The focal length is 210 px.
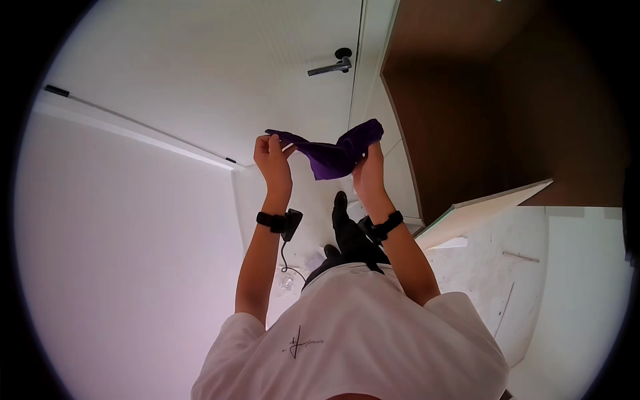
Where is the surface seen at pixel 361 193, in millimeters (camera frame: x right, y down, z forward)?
(71, -43, 411)

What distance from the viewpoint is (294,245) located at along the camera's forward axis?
151.8cm

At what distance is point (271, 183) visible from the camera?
15.34 inches

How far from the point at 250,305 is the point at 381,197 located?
353mm

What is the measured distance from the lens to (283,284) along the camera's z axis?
59.72 inches

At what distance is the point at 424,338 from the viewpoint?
21.1 cm

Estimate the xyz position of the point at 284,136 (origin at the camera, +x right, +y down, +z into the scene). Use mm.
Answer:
(-92, -168, 413)

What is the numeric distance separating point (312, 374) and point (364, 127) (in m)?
0.465

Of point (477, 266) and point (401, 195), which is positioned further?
point (477, 266)

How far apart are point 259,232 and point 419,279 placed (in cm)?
34.2

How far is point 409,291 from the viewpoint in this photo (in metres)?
0.374

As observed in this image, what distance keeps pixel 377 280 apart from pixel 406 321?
16.2cm

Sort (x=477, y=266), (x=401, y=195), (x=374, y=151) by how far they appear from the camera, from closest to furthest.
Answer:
1. (x=374, y=151)
2. (x=401, y=195)
3. (x=477, y=266)

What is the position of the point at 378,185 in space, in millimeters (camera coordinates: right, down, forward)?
(100, -57, 390)

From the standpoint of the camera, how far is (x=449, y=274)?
1.441m

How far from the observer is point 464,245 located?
1.449 m

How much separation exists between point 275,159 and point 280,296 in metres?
1.432

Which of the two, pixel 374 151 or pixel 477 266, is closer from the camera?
pixel 374 151

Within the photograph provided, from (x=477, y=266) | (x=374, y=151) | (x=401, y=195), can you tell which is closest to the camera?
(x=374, y=151)

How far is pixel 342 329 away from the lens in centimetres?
26.8

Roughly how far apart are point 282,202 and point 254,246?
4.23 inches

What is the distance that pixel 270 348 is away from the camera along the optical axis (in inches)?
9.50
